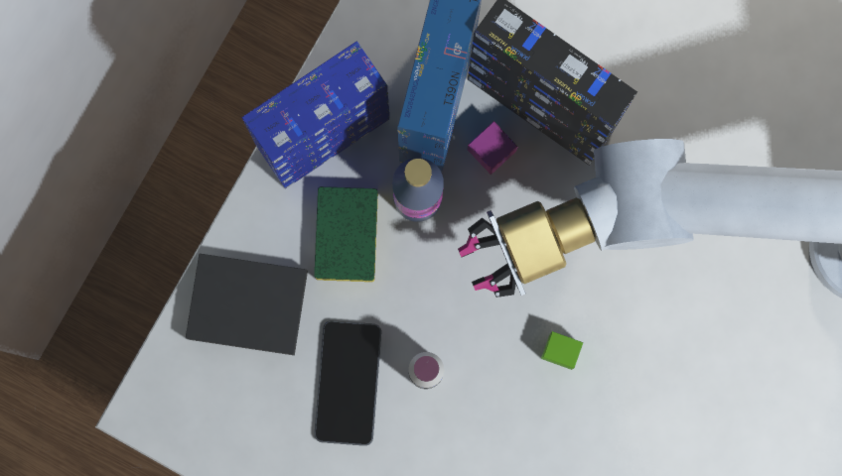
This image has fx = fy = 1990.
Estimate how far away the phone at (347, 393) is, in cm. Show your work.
Physical size ≈ 14.8 cm
Edge pixels: (343, 443), (353, 322)
Size in the image = √((353 − 343)² + (443 − 322)²) = 121 px
Distance from the camera = focal length × physical size ÷ size in the image = 1990 × 14.8 ÷ 121 = 243.4 cm
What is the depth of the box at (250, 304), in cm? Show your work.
Physical size ≈ 13.6 cm
Edge pixels: (191, 296), (301, 312)
Size in the image = √((301 − 191)² + (312 − 296)²) = 111 px
Distance from the camera = focal length × physical size ÷ size in the image = 1990 × 13.6 ÷ 111 = 243.8 cm
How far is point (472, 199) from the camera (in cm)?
247.3
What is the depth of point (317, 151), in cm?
236.5
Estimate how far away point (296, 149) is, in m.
2.265
